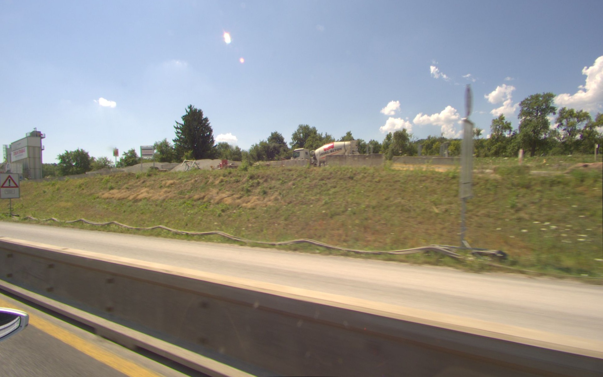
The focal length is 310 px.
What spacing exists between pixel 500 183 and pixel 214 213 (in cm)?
1385

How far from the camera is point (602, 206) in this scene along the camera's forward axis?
1046 centimetres

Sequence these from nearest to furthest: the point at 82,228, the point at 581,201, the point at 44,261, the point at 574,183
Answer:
the point at 44,261, the point at 581,201, the point at 574,183, the point at 82,228

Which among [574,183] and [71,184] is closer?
[574,183]

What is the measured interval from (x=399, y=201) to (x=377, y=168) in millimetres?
3847

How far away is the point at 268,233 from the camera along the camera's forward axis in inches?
527

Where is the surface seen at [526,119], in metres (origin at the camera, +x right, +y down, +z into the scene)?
(45.99, -14.76, 63.05)

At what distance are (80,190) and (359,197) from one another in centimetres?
2789

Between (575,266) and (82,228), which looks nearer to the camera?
(575,266)

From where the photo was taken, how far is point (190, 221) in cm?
1652

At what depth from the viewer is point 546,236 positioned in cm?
885

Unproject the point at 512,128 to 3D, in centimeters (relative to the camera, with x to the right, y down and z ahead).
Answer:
(4624, -1395, 6758)

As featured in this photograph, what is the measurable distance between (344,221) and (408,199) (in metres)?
3.27

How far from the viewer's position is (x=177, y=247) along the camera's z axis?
932 cm

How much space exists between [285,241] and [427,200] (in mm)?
7056

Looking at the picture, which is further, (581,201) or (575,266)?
(581,201)

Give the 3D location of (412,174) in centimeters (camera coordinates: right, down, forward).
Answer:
(553, -95, 1543)

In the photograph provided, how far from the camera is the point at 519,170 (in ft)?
43.0

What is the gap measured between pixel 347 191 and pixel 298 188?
3.04 metres

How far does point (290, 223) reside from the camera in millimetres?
14204

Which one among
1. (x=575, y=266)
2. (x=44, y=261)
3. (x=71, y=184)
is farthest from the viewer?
(x=71, y=184)

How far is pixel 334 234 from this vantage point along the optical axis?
12.1m

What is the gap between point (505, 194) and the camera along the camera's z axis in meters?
12.3
